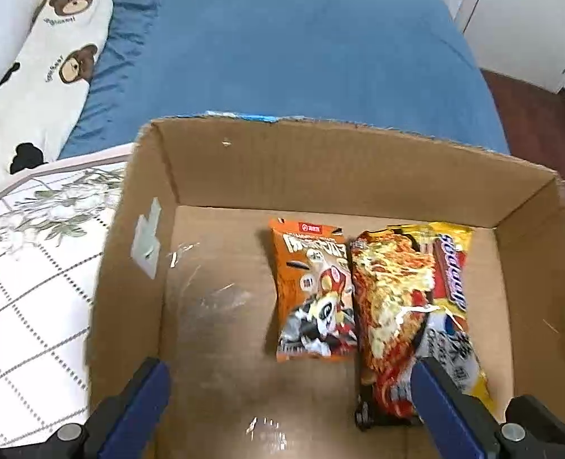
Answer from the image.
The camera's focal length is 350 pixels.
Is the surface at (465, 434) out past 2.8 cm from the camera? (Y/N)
Y

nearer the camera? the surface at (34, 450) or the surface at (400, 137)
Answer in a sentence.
The closer one is the surface at (34, 450).

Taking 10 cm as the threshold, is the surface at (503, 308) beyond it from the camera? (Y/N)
Y

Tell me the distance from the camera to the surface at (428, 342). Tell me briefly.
About 22 cm.

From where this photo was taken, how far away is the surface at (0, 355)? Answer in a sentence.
I'd estimate 20 cm.

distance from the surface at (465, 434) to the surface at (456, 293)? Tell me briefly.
About 19 cm apart.

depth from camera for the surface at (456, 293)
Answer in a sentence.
It's 24 cm away.

